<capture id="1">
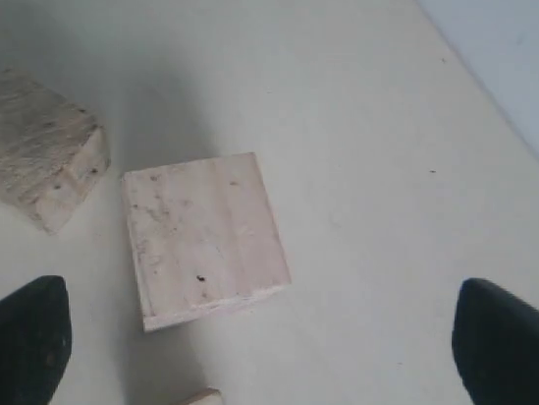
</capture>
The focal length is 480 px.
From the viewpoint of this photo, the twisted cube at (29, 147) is twenty-one centimetres away.
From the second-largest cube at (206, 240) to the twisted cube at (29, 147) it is nine centimetres.
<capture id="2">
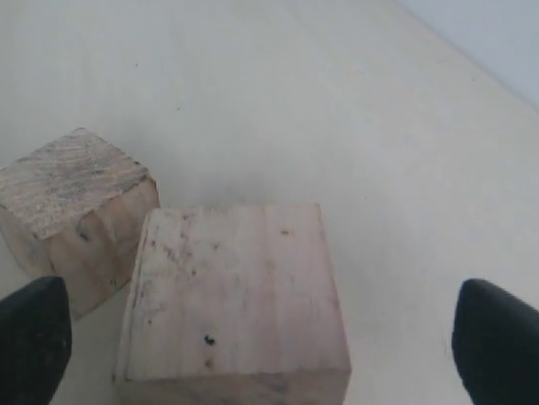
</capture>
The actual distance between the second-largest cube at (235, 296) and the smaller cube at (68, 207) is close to eight centimetres.
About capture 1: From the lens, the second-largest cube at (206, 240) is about twenty centimetres away.
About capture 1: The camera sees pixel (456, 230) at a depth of twenty-nine centimetres.
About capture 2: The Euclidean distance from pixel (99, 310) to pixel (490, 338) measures sixteen centimetres.
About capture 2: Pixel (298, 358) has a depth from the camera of thirteen centimetres.
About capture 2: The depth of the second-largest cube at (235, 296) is fourteen centimetres.
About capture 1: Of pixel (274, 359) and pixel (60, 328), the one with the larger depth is pixel (274, 359).
